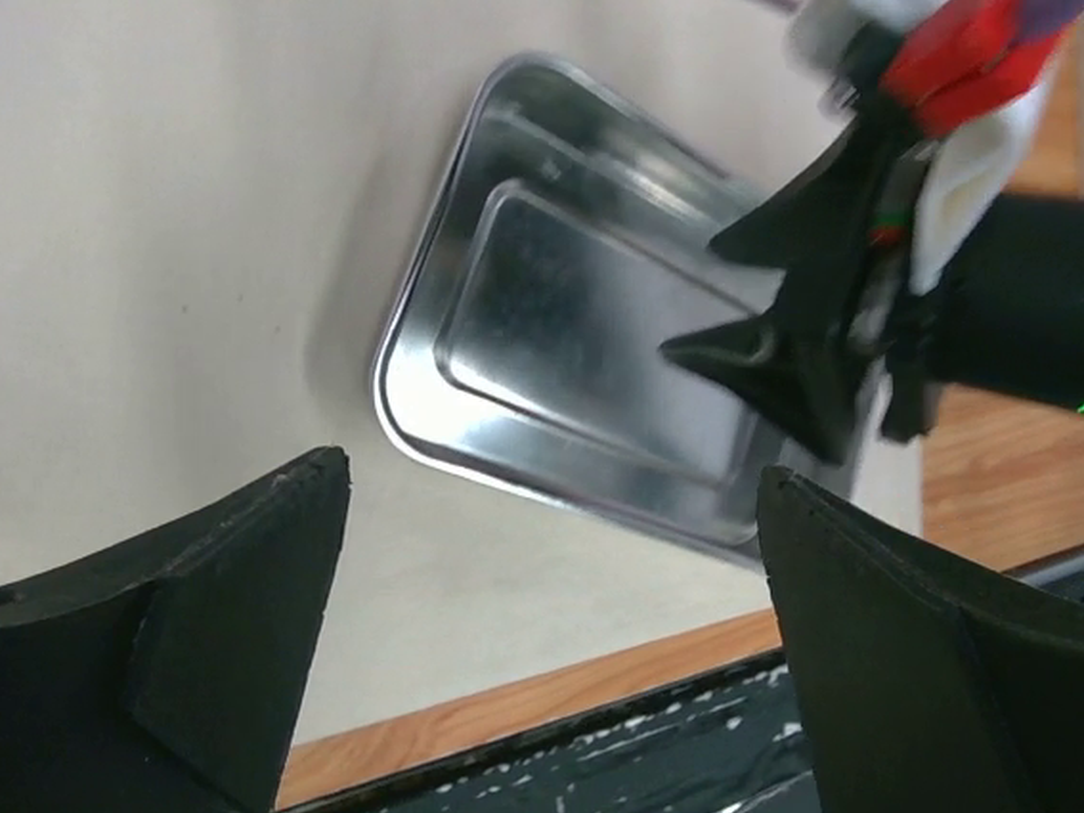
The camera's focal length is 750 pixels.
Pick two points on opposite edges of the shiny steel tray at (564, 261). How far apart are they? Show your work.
Actual size ≈ 17.9 cm
Opposite edges: (579, 508), (710, 165)
Apparent size = √((710 - 579)² + (508 - 165)²) = 367 px
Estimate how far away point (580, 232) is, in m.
0.34
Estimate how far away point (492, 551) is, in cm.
31.8
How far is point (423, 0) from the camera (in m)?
0.30
